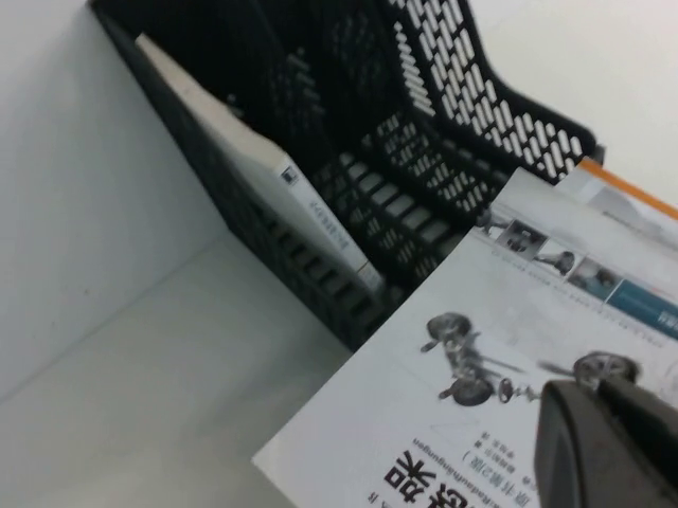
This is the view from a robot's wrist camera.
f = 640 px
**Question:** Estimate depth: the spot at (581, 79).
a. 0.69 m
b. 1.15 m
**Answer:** a.

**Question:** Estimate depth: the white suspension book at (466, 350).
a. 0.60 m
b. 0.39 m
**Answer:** b.

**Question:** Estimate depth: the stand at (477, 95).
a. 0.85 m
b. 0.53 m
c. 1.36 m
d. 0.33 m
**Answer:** b.

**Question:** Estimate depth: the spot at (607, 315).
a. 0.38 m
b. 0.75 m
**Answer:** a.

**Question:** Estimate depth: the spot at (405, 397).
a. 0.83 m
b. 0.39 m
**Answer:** b.

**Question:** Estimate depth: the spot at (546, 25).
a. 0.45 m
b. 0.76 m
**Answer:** b.

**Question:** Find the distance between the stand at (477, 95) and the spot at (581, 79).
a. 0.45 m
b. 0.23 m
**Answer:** b.

